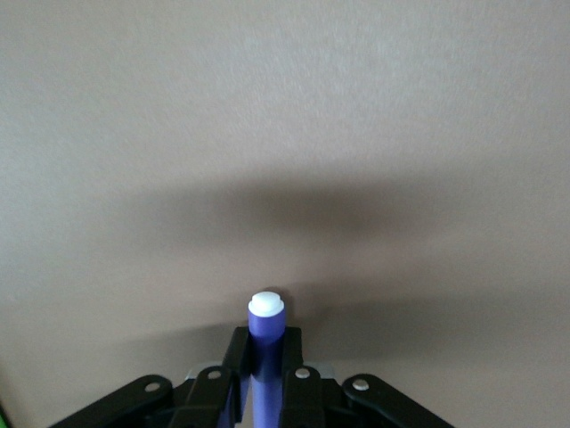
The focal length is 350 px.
Q1. purple pen visible?
A1. yes

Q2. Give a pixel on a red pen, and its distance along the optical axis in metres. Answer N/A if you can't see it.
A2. N/A

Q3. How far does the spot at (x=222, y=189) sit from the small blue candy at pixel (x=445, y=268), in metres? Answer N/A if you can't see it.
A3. N/A

Q4. What's the z-distance of the spot at (x=406, y=90) from the camera, in metres?
A4. 0.133

